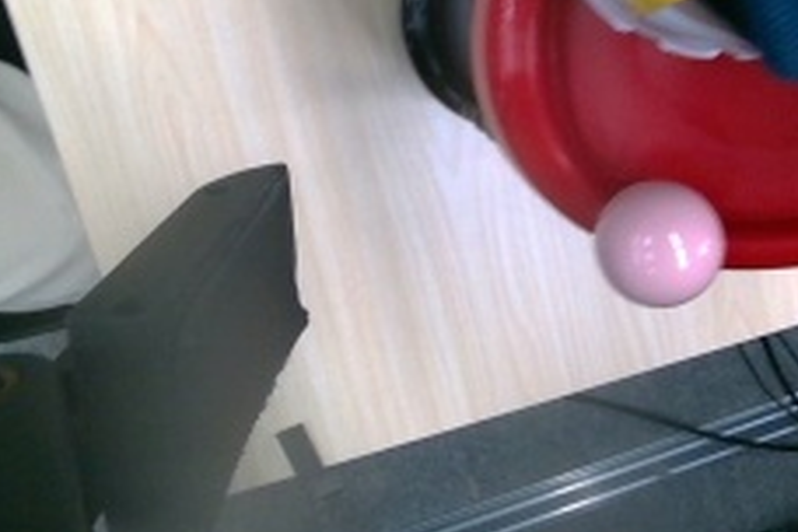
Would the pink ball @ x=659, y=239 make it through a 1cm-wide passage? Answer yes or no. No.
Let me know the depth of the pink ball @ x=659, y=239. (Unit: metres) Approximately 0.178m.
